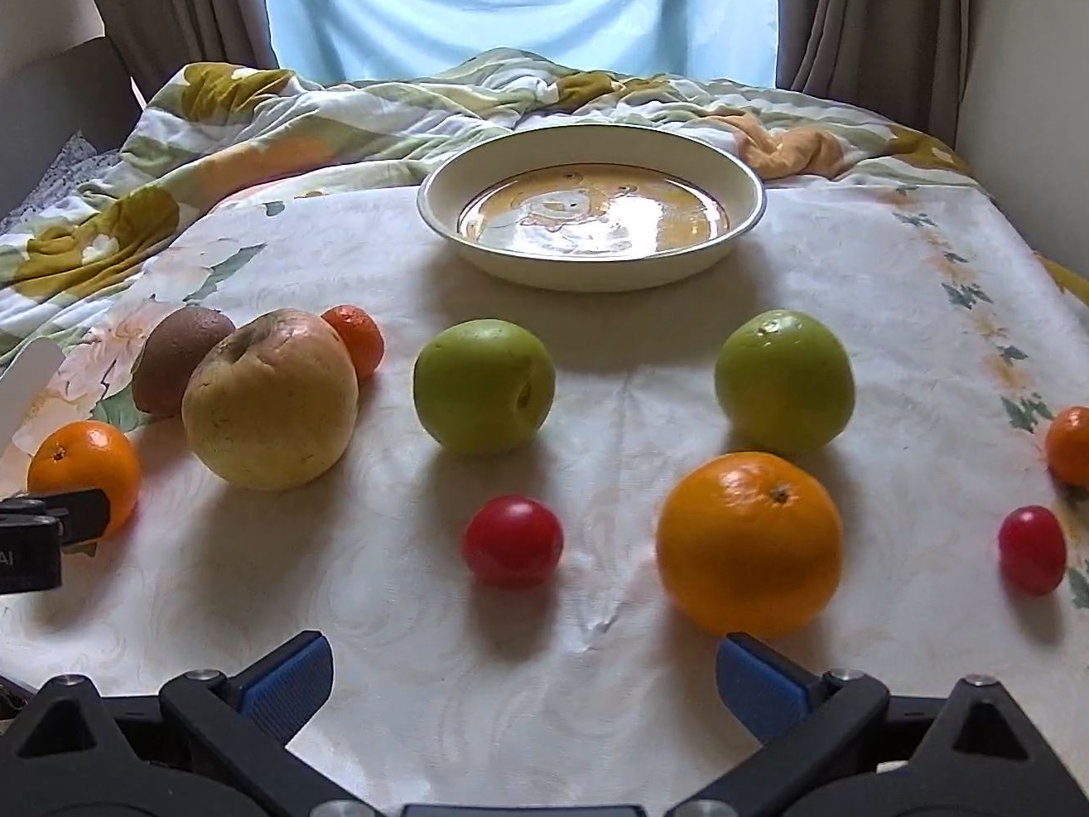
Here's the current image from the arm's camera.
To place the kiwi at the cream plate at x=575, y=208, which direction across the image would it travel, left or right? right
Is a finger opening of 70mm too small for the red tomato at x=514, y=537? (yes/no) no
Image-space vertical direction needed to move the red tomato at x=514, y=537 onto the kiwi: up or down? up
Seen from the camera, does the cream plate at x=575, y=208 appear farther or closer than the red tomato at x=514, y=537? farther
quick one: does the red tomato at x=514, y=537 move right or left to get to the kiwi? left
When the cream plate at x=575, y=208 is moved to the red tomato at x=514, y=537, is the motion up or down in the image? down
